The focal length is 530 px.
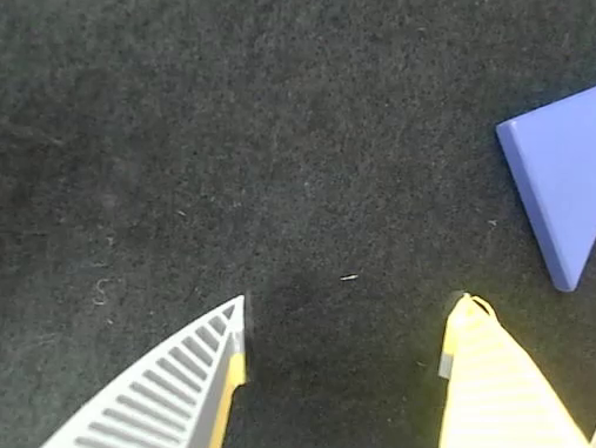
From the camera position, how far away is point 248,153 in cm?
14.1

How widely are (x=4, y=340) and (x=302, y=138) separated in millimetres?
92

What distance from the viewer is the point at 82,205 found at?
0.135 metres

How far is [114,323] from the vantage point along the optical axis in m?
0.135

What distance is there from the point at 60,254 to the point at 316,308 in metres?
0.067

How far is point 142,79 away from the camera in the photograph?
138 millimetres

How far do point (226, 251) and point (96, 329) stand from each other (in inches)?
1.51

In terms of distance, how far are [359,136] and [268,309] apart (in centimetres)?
5.2

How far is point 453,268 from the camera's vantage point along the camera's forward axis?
14.7 cm

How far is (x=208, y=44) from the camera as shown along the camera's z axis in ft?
0.460

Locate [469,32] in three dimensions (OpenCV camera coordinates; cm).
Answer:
(4.7, -5.2, 14.9)

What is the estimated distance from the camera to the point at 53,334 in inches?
5.24

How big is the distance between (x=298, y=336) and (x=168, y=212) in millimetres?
47

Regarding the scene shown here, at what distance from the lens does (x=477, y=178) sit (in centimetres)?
14.8

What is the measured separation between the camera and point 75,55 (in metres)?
0.136

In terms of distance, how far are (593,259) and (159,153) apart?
122mm

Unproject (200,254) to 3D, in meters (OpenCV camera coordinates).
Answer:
(-0.025, 0.008, 0.138)

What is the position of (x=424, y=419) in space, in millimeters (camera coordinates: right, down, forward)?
(34, 52, 144)
